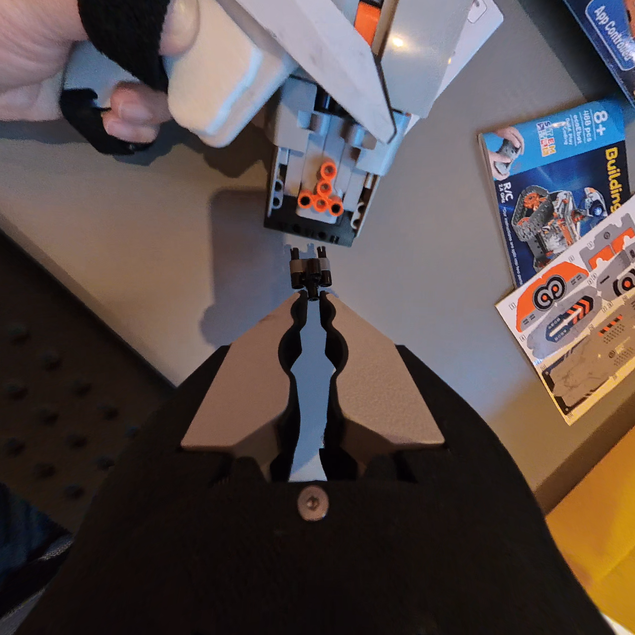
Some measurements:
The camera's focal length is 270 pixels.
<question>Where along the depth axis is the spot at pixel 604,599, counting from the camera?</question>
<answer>Depth: 17.6 cm.</answer>
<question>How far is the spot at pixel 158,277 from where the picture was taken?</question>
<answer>Depth: 17.8 cm.</answer>
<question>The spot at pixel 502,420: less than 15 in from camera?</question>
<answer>Yes</answer>
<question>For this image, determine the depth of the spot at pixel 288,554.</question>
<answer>I'd estimate 4.4 cm.</answer>
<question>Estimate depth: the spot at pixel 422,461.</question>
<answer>I'd say 6.1 cm.</answer>
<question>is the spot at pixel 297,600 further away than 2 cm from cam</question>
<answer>Yes</answer>
